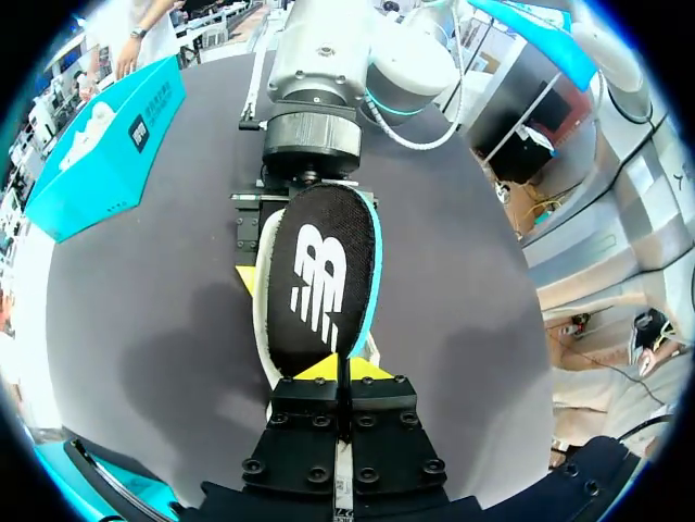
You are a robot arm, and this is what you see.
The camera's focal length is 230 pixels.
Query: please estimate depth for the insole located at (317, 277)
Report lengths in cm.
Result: 11cm
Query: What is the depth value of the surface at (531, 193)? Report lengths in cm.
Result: 168cm
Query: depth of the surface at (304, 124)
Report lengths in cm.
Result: 11cm
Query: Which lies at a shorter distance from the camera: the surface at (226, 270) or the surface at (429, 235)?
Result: The surface at (226, 270)
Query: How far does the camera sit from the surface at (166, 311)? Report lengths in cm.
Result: 21cm
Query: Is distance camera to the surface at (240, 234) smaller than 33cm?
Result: Yep
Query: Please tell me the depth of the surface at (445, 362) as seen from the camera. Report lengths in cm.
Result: 25cm
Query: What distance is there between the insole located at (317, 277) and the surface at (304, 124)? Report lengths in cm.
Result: 9cm
